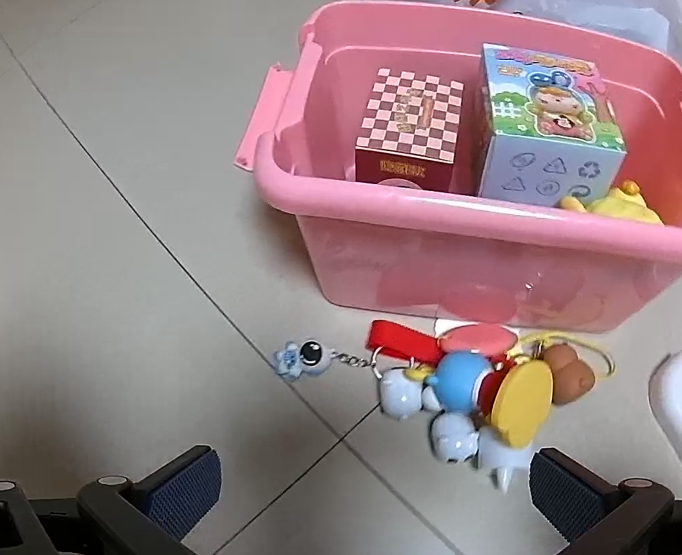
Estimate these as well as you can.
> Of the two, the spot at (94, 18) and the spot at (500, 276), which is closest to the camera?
the spot at (500, 276)
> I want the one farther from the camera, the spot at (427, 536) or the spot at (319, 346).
the spot at (319, 346)
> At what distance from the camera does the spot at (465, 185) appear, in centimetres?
33.7cm
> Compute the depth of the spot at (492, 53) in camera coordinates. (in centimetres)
30.5cm
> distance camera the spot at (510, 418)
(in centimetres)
26.6cm
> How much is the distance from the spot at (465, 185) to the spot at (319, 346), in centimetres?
14.8cm
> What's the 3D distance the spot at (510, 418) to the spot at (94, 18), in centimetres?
79.5cm
